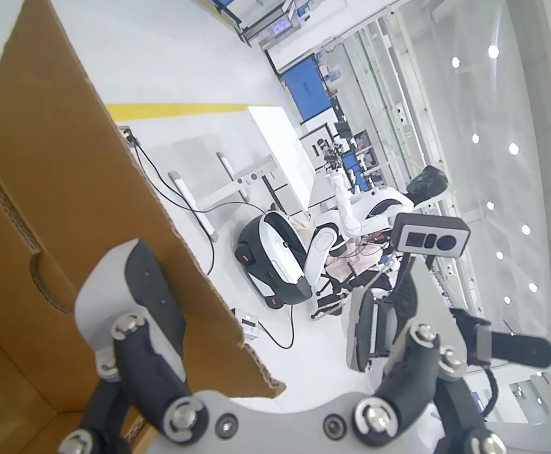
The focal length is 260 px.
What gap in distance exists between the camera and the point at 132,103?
5.185 ft

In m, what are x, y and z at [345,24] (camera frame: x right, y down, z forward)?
(1.639, -4.798, 6.153)

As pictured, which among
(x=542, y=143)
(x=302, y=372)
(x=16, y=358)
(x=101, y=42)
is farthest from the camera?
(x=542, y=143)

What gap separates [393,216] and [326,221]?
476 millimetres

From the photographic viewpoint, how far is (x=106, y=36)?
1.620 metres

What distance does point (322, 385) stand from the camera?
2245 millimetres

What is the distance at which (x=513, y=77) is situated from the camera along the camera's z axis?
5309 mm

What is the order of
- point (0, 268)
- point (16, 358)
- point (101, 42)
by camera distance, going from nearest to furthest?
point (0, 268), point (16, 358), point (101, 42)

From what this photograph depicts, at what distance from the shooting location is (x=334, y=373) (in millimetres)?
2555

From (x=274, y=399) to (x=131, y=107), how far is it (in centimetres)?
204.8

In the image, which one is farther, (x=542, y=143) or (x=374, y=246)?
(x=542, y=143)

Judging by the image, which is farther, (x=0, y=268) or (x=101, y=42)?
(x=101, y=42)

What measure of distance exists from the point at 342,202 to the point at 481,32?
7227mm

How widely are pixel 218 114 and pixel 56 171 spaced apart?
2.774 meters

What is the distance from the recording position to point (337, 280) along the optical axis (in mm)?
2424

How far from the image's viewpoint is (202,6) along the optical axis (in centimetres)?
369.3

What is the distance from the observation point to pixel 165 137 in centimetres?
170.8

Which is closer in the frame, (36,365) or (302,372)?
(36,365)

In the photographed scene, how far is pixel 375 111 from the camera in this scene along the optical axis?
7458 mm

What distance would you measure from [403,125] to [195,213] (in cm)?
760.6

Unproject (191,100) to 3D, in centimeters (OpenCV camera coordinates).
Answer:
(-71.9, -108.6, 226.2)

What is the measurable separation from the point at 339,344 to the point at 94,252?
10.755ft

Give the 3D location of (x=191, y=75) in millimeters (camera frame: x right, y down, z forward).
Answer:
(-790, -1423, 2483)
